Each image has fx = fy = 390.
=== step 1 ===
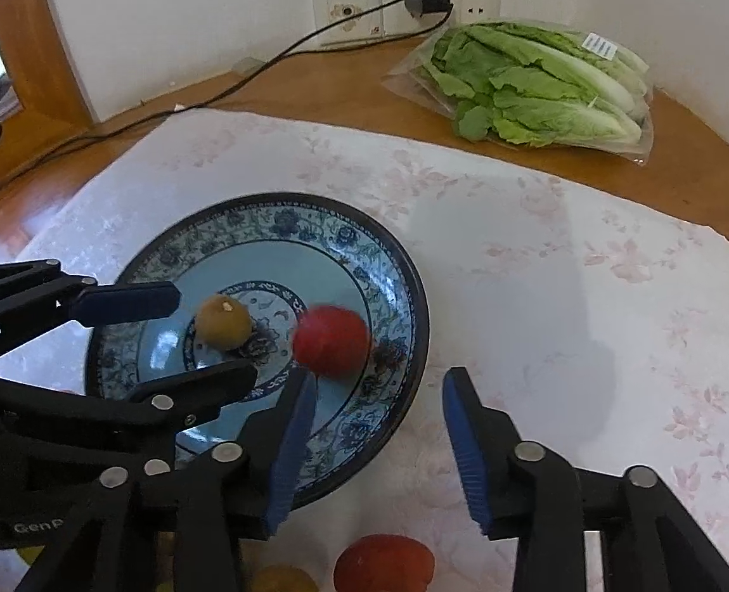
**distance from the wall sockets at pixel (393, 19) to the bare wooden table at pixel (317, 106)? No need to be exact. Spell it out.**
Twenty-two centimetres

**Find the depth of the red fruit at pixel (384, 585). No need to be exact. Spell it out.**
Ten centimetres

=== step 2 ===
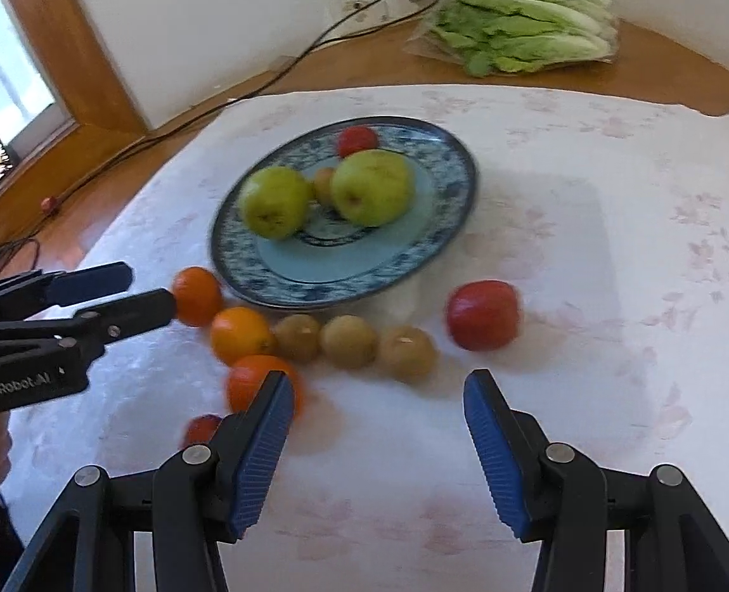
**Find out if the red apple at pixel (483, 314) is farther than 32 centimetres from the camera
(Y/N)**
N

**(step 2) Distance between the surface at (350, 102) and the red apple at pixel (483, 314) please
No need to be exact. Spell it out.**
Twenty-nine centimetres

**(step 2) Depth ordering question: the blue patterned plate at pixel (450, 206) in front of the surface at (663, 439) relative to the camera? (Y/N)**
N

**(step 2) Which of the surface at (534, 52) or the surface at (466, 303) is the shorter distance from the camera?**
The surface at (466, 303)

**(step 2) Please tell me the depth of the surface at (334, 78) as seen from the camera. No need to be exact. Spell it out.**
Forty-one centimetres

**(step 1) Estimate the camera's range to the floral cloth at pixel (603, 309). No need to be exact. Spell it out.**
Eighteen centimetres

